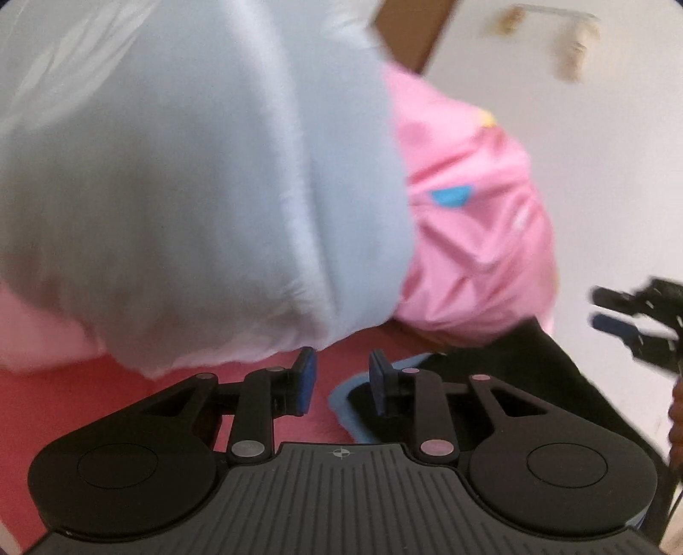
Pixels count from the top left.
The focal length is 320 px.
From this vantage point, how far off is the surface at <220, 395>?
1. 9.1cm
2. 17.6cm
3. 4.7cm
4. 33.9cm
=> 1. 9.1cm
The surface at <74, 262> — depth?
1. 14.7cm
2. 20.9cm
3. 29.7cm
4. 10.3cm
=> 4. 10.3cm
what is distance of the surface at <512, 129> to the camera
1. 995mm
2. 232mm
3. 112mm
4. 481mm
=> 1. 995mm
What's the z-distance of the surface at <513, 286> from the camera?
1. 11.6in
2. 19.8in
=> 1. 11.6in
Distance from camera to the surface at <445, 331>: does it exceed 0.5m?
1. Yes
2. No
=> 2. No
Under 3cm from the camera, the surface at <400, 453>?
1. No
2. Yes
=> 1. No
